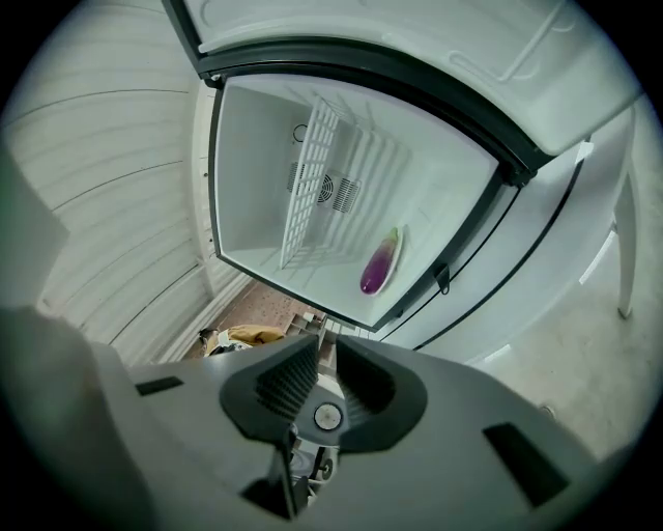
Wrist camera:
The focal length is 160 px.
- Camera distance of pixel (271, 314)?
a: 2977 millimetres
b: 2057 millimetres
- a
- Camera distance of pixel (248, 167)?
a: 293 millimetres
b: 425 millimetres
c: 618 millimetres
- a
- Camera distance of pixel (313, 261)?
a: 438 millimetres
b: 2004 millimetres
c: 937 millimetres
d: 4289 millimetres
- a
- Camera distance of the eggplant near (378, 261)?
a: 348 millimetres
b: 216 millimetres
c: 83 millimetres
d: 134 millimetres
- a
- Camera distance of pixel (448, 186)?
a: 110 millimetres
b: 222 millimetres
- b
- Camera distance of pixel (388, 206)?
a: 110 millimetres
b: 712 millimetres
c: 205 millimetres
d: 382 millimetres
- d
- Which one is closer up, pixel (366, 299) or pixel (209, 250)?
a: pixel (209, 250)
b: pixel (366, 299)
- b
- If you stretched a string from the eggplant near (378, 261) straight to pixel (388, 206), how long would it be?
a: 94 millimetres
b: 57 millimetres
c: 154 millimetres
d: 254 millimetres
- c
